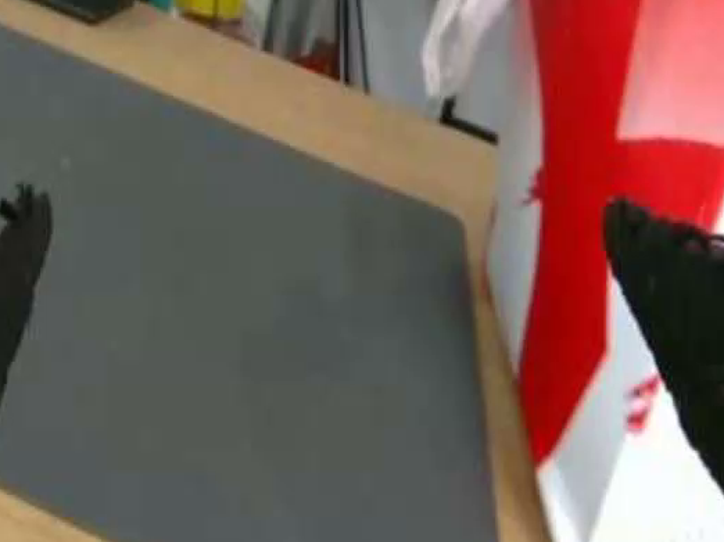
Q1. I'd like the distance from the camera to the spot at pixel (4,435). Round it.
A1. I'd say 29 cm.

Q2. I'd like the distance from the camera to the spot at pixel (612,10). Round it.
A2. I'd say 30 cm.

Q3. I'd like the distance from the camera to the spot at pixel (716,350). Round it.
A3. I'd say 11 cm.

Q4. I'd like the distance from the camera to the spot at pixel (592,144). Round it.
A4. I'd say 32 cm.

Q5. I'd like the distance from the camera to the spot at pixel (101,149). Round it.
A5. I'd say 49 cm.

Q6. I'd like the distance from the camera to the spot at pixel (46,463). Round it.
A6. I'd say 29 cm.

